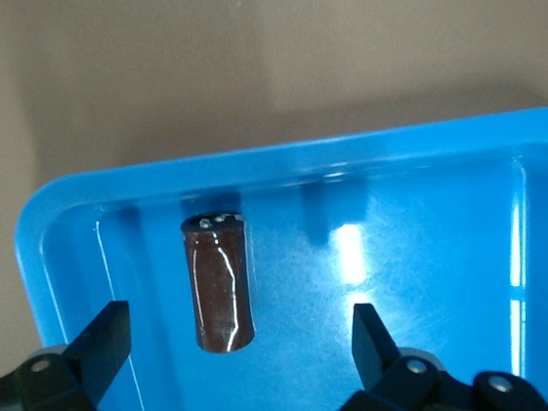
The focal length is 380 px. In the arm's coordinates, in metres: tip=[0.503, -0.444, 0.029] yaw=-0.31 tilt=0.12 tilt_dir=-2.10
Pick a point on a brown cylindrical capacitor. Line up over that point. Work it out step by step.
Brown cylindrical capacitor: pixel (218, 280)
Spot straight below the gripper: (243, 311)
Gap right in the image ≈ -0.011 m
Gap up in the image ≈ 0.017 m
Image right, in the arm's axes = (cos(yaw), sin(yaw)) = (cos(-0.31), sin(-0.31)) = (0.952, -0.305)
Image up, in the arm's axes = (-sin(yaw), cos(yaw)) = (0.305, 0.952)
Move = gap right × image right + gap up × image up = -0.011 × (0.952, -0.305) + 0.017 × (0.305, 0.952) = (-0.005, 0.020) m
New position = tip + move = (0.503, -0.444) + (-0.005, 0.020) = (0.498, -0.424) m
Length of the move = √((-0.005)² + 0.020²) = 0.021 m
Lined up before moving (within 0.02 m)? 0.021 ≥ 0.02, so no
